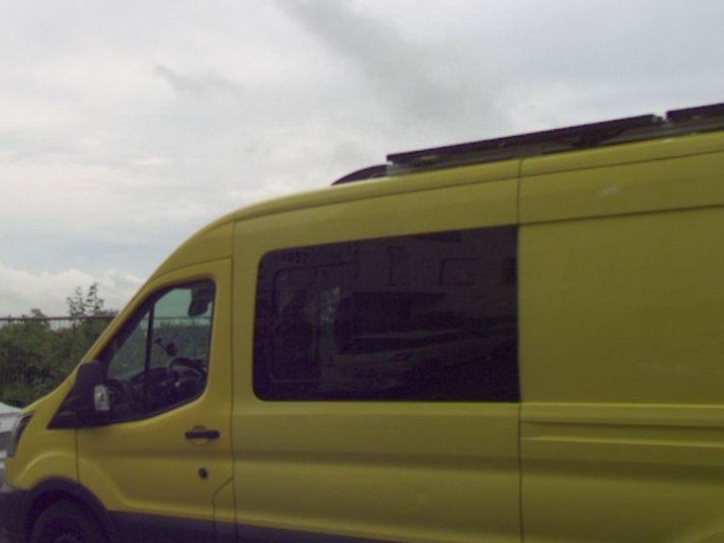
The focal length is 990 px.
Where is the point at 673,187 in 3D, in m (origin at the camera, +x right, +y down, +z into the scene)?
(1.13, -0.30, 4.14)

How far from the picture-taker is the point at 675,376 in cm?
405

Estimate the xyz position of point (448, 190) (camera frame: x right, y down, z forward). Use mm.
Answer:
(349, -342, 4540)

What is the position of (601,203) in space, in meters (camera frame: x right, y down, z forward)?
(0.90, -0.25, 4.24)

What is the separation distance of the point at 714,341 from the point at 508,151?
1.16 metres

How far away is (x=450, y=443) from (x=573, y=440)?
50 cm

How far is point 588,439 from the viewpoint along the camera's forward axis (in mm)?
4176

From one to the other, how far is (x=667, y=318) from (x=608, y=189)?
54 centimetres

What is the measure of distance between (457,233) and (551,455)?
99 cm

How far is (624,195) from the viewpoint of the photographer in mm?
4211

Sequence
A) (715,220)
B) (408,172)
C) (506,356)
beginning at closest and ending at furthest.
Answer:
(715,220)
(506,356)
(408,172)

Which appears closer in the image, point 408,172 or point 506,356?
point 506,356

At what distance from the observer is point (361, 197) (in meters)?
4.75

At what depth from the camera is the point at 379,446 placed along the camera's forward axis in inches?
181

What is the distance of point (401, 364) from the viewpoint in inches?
185

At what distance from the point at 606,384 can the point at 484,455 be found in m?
0.57

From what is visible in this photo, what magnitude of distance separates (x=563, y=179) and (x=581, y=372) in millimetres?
759

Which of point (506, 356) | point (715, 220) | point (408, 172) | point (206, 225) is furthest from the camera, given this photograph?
point (206, 225)

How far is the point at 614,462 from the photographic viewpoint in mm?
4155

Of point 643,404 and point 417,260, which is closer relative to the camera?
point 643,404

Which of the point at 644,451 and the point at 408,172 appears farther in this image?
the point at 408,172

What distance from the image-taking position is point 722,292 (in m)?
4.00

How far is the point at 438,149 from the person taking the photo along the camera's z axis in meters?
4.77
